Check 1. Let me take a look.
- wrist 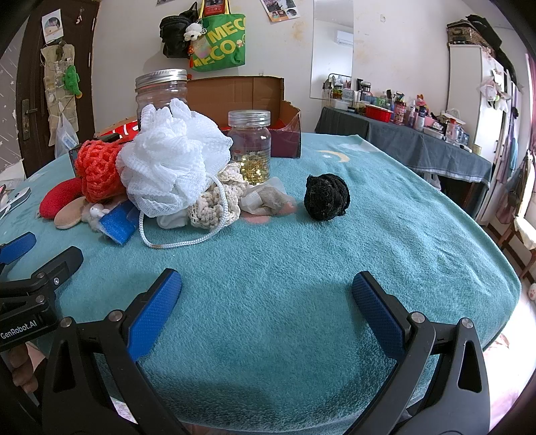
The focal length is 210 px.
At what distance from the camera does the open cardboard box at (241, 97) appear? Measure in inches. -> 18.4
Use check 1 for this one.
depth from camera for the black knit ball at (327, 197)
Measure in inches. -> 5.8
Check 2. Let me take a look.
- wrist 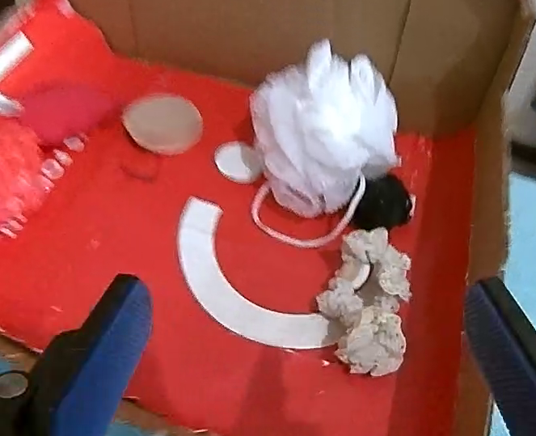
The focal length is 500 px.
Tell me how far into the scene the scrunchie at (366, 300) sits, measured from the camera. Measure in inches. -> 10.3
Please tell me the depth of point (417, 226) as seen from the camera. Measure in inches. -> 12.3
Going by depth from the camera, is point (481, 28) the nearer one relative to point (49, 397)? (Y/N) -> N
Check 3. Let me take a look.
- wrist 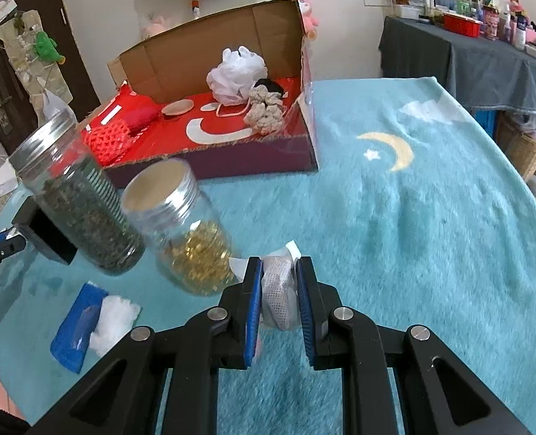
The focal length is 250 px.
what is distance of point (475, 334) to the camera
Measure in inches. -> 3.7
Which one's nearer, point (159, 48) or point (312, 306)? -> point (312, 306)
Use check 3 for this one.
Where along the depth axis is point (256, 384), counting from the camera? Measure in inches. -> 4.4
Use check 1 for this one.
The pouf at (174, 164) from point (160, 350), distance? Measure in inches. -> 4.2
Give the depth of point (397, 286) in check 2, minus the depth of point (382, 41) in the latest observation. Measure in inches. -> -25.8
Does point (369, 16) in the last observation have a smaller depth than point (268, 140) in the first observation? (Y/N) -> N
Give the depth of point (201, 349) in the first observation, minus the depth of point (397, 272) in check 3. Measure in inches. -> -2.3
